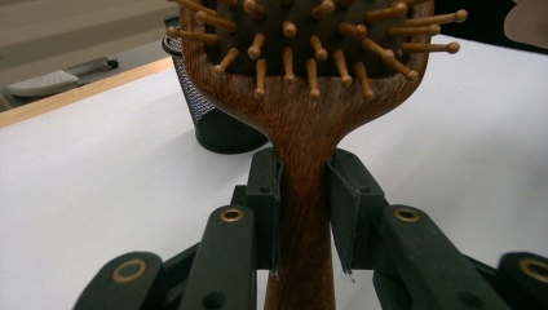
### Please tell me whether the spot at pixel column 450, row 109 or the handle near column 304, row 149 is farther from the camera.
The spot at pixel column 450, row 109.

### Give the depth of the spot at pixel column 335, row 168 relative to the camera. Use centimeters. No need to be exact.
9 cm.

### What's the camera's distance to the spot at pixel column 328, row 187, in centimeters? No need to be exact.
9 cm.

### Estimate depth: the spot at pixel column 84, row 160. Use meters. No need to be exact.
0.27 m.

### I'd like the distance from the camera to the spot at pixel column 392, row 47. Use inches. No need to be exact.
3 in.

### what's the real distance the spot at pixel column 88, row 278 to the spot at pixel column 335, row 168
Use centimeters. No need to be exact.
18 cm.

